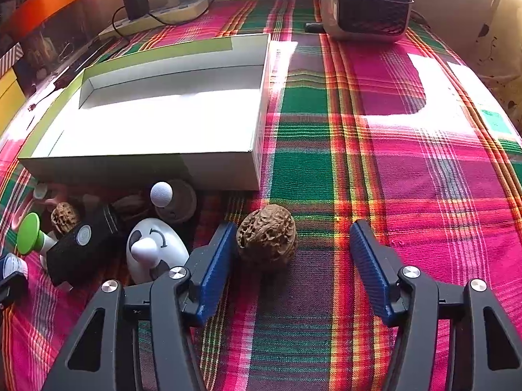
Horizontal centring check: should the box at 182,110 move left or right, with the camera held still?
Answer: Right
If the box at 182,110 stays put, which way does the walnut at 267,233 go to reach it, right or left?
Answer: Left
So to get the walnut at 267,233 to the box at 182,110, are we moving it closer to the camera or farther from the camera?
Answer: Farther
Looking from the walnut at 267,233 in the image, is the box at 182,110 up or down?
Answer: Up
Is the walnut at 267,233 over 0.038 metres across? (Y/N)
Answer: N
